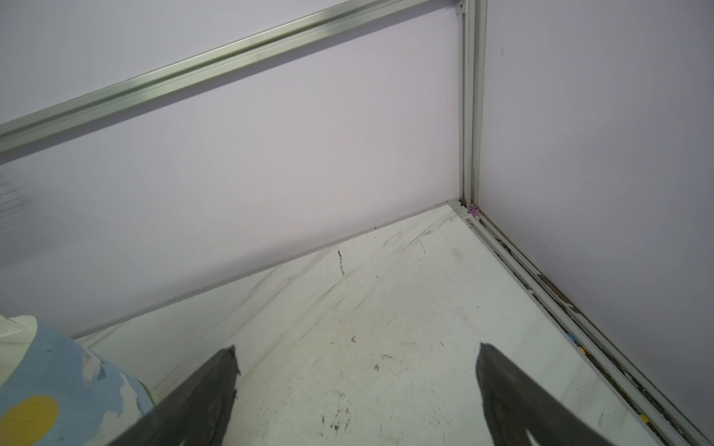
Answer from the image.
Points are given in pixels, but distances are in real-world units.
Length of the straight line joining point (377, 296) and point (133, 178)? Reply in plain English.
Estimated: 48.2 cm.

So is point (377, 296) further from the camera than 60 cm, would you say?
no

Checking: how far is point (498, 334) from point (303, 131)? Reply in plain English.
I'd say 44.1 cm.

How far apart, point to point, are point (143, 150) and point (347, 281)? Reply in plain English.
Estimated: 42.2 cm.

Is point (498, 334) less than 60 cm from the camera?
yes

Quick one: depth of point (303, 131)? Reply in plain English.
Approximately 46.3 cm.

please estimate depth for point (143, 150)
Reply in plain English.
Close to 42.9 cm.

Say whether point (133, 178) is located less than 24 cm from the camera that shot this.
no

